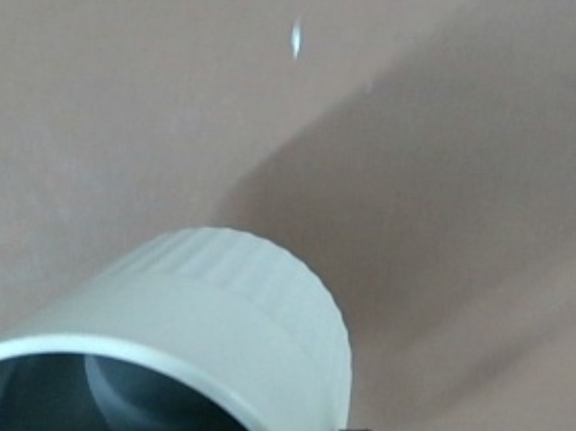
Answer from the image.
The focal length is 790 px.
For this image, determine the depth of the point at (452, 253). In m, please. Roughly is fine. 0.26 metres
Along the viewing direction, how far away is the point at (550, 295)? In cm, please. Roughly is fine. 25 centimetres
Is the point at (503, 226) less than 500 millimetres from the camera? Yes
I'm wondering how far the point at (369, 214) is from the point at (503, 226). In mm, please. 44 millimetres
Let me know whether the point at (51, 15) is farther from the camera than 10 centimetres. Yes
